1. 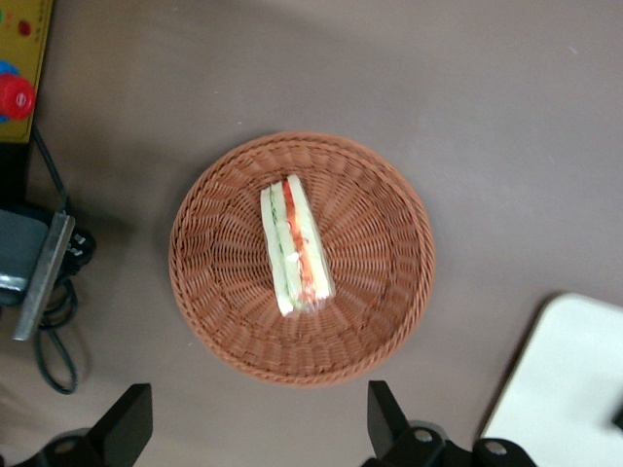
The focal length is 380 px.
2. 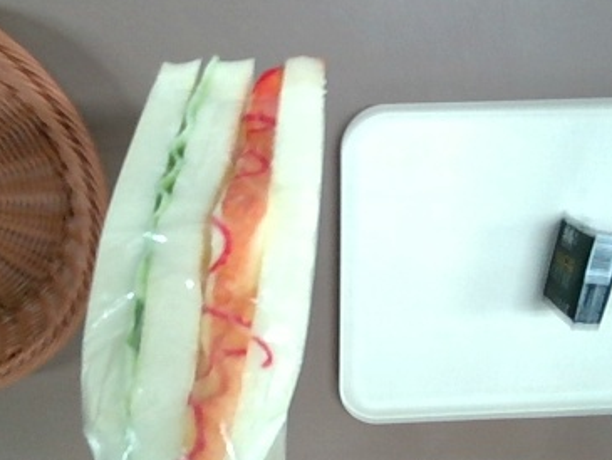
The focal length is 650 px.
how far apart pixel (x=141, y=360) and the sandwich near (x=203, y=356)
about 13 mm
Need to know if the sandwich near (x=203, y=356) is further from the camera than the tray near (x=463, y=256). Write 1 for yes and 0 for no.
0
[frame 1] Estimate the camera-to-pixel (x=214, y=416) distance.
about 521 mm
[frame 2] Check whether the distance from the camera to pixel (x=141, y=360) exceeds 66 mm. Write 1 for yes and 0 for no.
1
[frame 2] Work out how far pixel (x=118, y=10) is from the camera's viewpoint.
about 457 mm
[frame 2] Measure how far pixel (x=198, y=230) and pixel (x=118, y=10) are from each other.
about 364 mm
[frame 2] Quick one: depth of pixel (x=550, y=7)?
about 483 mm
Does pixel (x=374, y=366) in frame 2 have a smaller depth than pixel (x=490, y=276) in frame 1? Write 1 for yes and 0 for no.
0
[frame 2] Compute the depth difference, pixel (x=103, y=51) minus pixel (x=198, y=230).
about 316 mm
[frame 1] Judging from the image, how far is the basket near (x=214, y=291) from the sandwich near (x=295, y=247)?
about 151 mm
